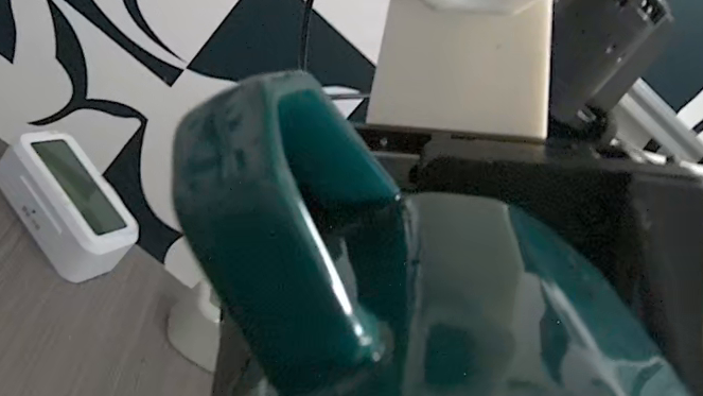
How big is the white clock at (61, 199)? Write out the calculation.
Physical size ≈ 14.3 cm
Endpoints: (16, 139), (112, 267)
Size in pixels = √((112 − 16)² + (267 − 139)²) = 160 px
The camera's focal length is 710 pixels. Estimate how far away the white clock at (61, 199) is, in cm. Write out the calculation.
Distance = focal length × physical size / size in pixels = 710 × 14.3 / 160 = 63.5 cm
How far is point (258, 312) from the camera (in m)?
0.08
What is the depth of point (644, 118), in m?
0.74
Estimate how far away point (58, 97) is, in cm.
77.7
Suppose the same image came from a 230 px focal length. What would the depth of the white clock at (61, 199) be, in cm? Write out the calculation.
Distance = focal length × physical size / size in pixels = 230 × 14.3 / 160 = 20.6 cm
